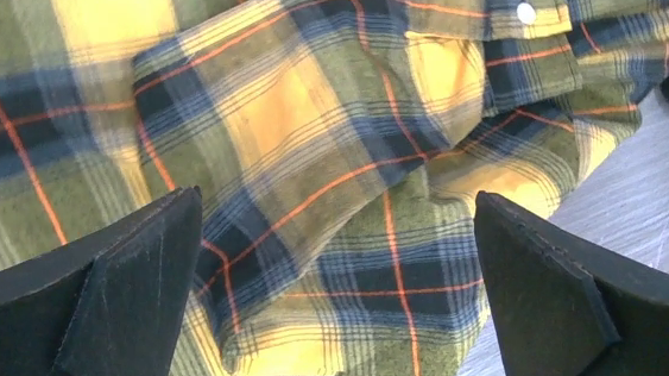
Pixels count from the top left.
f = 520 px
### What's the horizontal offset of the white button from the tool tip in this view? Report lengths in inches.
right 4.6 inches

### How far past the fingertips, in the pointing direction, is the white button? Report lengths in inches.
7.5 inches

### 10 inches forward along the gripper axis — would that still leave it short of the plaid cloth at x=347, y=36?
no

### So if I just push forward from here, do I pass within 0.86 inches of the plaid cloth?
no

